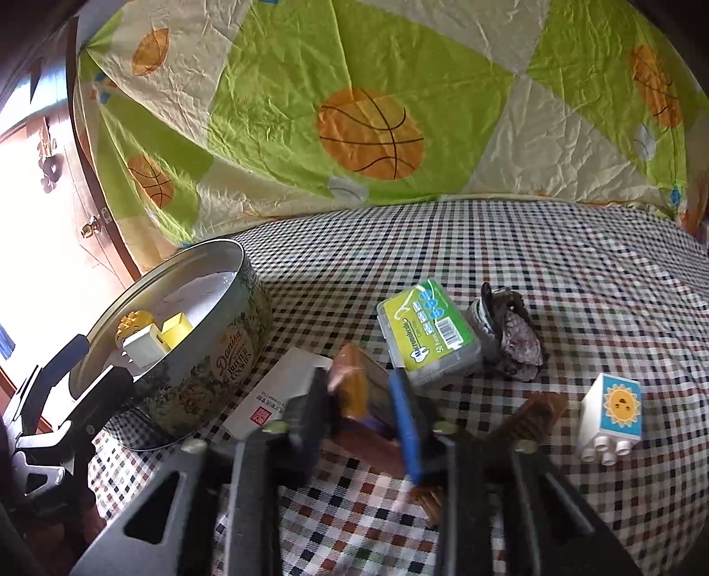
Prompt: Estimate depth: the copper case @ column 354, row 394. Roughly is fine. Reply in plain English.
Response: Depth: 0.10 meters.

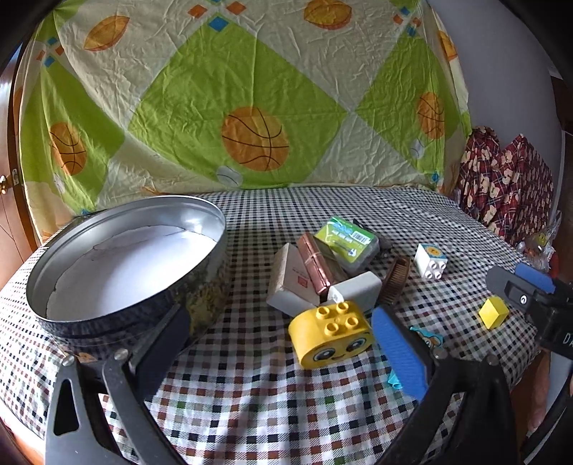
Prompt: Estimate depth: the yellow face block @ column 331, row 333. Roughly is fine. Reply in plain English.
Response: Depth: 0.13 meters.

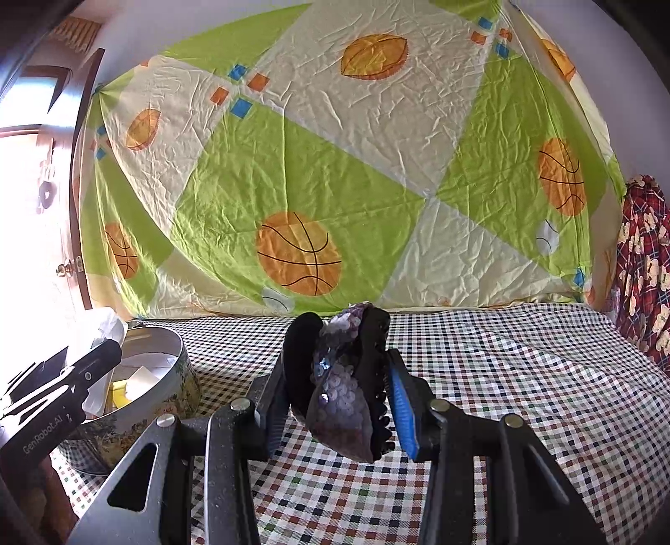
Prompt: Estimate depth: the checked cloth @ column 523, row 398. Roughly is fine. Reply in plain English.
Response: Depth: 0.20 meters.

